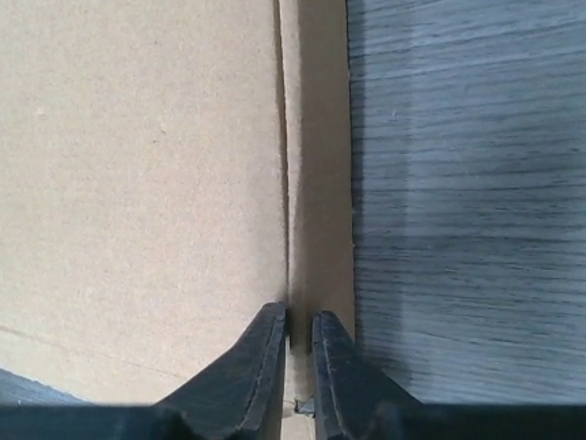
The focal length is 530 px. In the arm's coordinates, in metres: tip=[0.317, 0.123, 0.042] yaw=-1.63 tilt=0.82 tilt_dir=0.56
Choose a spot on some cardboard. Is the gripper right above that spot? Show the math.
Cardboard: pixel (125, 115)
Going straight down, the gripper lands at: (302, 315)
Offset right in the image: about -0.070 m
Offset up in the image: about 0.055 m
Image right, in the arm's axes = (cos(yaw), sin(yaw)) = (cos(-1.63), sin(-1.63)) = (-0.059, -0.998)
Image up, in the arm's axes = (-sin(yaw), cos(yaw)) = (0.998, -0.059)
Move = offset right * image right + offset up * image up = -0.070 * (-0.059, -0.998) + 0.055 * (0.998, -0.059) = (0.059, 0.067) m
Target = tip + move = (0.317, 0.123) + (0.059, 0.067) = (0.376, 0.190) m
Length of the move = sqrt(0.059^2 + 0.067^2) = 0.089 m
Lined up (within 0.02 m)? 0.089 >= 0.02, so no
